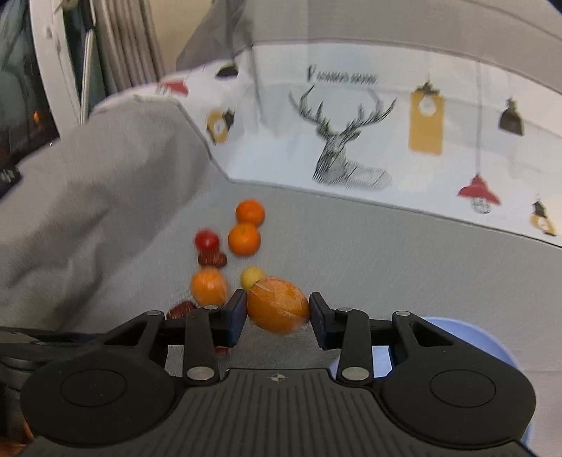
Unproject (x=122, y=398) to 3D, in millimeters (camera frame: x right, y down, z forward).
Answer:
(-35, 36, 42)

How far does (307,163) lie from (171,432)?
0.424 m

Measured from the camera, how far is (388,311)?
9.01 inches

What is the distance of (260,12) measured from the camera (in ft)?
1.225

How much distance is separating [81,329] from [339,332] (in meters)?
0.293

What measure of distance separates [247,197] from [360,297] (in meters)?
0.222

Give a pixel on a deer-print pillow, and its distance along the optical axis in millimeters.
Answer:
(350,136), 412 millimeters

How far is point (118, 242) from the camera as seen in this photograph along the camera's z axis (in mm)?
282

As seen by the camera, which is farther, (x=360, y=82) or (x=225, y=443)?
(x=360, y=82)

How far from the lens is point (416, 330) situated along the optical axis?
8.0 centimetres

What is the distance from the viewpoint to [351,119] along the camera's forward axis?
1.349 feet

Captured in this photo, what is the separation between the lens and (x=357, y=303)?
0.789 feet

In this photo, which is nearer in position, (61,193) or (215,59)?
(61,193)

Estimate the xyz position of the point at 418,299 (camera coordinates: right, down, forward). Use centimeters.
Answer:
(14.0, 6.3, 23.2)

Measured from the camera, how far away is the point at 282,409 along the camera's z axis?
0.046 metres

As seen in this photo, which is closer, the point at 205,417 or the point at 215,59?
the point at 205,417

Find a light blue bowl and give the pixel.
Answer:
[467,338]

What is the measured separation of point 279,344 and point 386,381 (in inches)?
7.04

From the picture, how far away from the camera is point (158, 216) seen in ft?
1.088
